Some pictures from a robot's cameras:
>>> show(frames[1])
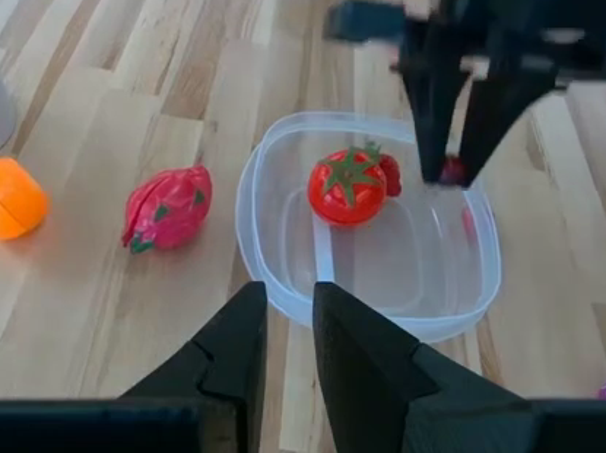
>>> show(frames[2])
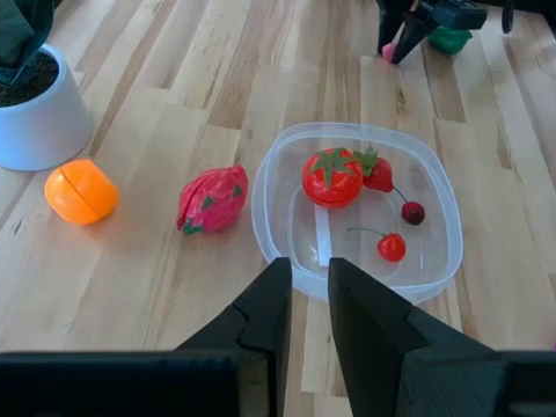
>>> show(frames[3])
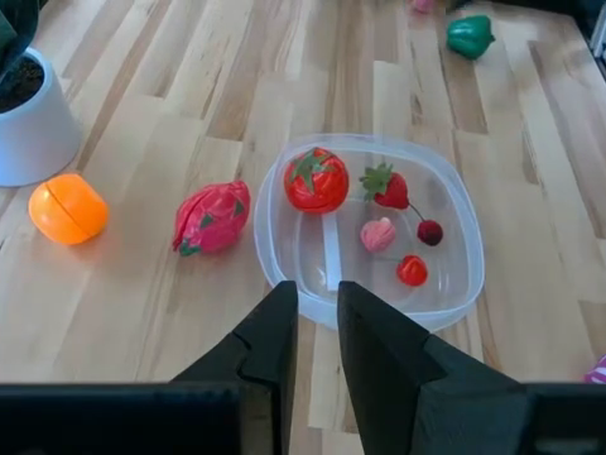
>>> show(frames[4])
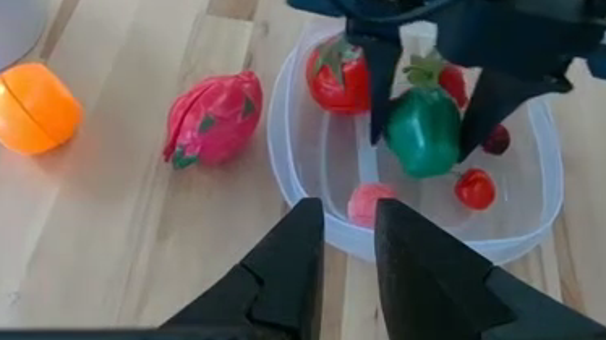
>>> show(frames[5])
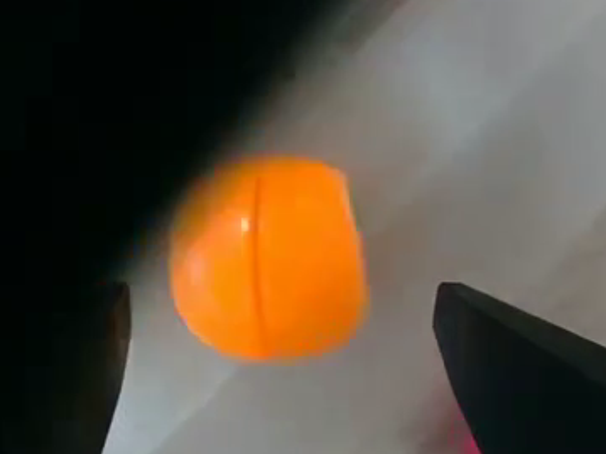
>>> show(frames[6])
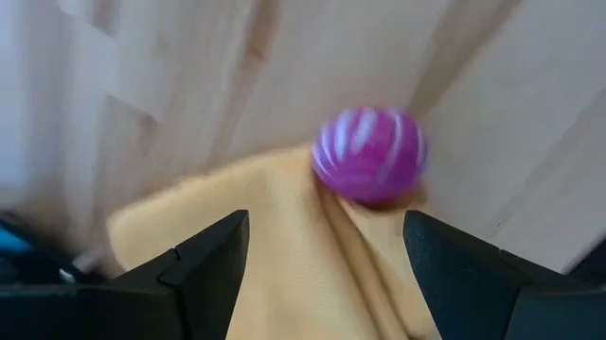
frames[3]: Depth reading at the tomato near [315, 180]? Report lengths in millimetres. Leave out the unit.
305

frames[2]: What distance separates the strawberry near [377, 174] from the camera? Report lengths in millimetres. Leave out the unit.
353

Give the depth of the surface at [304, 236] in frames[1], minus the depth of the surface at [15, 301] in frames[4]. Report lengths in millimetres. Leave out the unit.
61

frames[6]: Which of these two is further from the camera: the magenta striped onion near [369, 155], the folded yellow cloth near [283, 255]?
folded yellow cloth

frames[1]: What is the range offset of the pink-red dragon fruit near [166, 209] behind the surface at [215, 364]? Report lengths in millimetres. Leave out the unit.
228

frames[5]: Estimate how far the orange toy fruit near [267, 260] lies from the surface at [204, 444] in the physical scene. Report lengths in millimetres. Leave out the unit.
90

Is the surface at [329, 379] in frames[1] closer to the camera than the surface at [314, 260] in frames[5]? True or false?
true

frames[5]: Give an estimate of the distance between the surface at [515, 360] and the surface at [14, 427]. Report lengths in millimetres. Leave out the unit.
70

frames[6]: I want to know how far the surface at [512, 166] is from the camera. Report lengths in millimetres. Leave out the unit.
168

